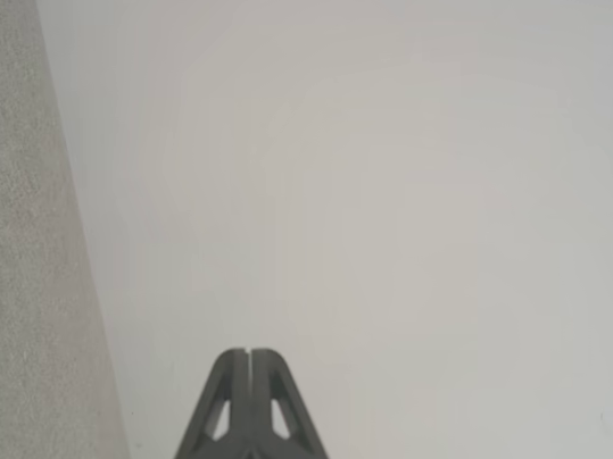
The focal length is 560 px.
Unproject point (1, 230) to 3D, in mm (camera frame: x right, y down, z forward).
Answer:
(-151, -1, 265)

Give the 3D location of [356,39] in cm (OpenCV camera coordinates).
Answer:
(3.8, -15.0, 47.0)

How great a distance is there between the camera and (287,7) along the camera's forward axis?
461mm

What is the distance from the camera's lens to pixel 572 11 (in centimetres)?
46.2

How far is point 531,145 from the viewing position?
49.5 cm

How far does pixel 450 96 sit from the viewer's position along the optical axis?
0.485m

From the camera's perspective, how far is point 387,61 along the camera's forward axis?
0.476 meters

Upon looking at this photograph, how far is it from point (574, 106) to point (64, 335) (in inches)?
17.01

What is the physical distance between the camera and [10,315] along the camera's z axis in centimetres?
26.7

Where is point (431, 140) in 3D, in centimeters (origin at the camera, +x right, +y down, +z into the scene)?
(10.5, -7.4, 49.8)

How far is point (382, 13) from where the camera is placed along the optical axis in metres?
0.464

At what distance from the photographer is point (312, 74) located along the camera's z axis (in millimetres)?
478

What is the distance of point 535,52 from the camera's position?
471 mm
